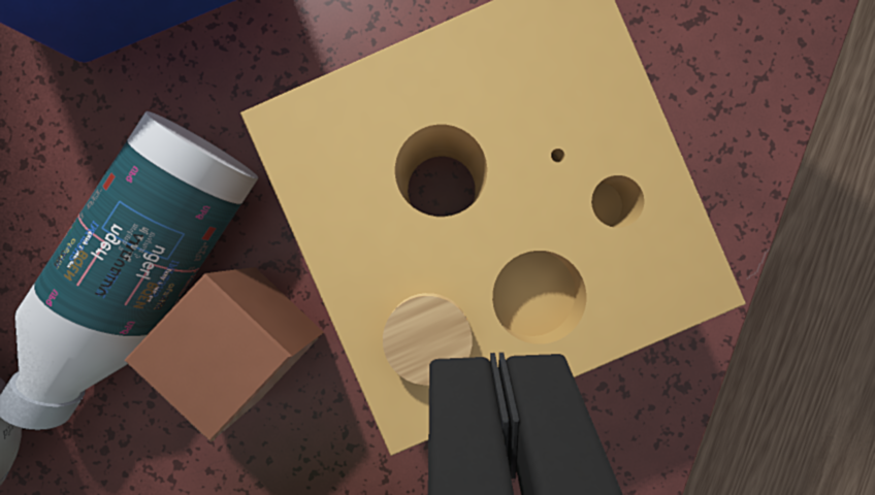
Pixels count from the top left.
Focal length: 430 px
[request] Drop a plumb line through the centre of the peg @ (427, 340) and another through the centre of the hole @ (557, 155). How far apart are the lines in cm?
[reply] about 8.9 cm
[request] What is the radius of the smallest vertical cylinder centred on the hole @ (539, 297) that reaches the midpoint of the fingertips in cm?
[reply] about 2.8 cm
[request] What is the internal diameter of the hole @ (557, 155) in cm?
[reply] about 0.6 cm
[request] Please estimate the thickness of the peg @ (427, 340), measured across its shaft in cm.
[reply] about 3.4 cm
